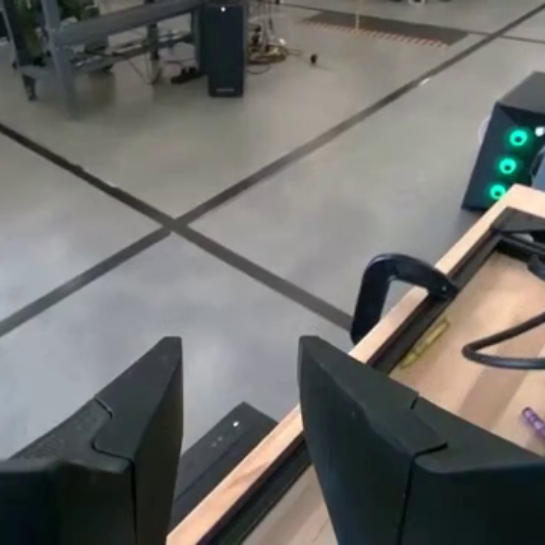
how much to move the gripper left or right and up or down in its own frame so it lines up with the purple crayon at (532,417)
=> right 287 millimeters, down 212 millimeters
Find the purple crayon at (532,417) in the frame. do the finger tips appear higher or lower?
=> higher
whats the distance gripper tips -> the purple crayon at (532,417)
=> 449 millimeters
